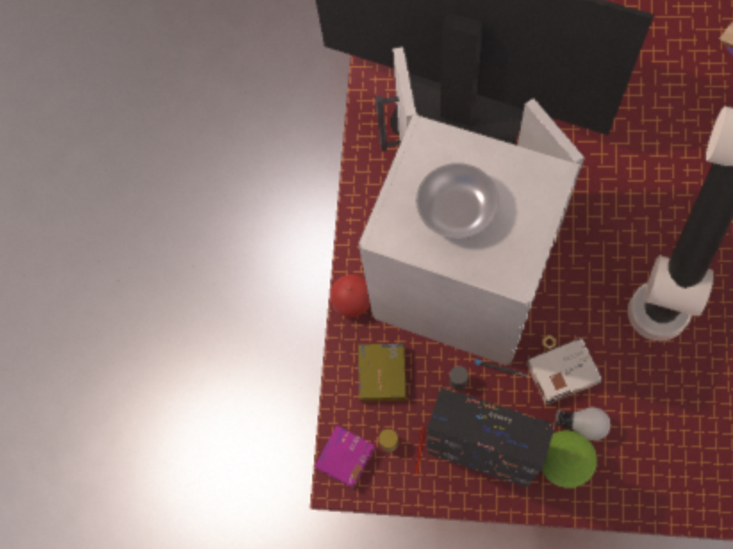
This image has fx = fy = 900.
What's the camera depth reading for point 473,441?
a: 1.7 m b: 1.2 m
b
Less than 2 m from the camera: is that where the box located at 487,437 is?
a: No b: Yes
b
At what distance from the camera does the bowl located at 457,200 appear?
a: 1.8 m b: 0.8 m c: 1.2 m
c
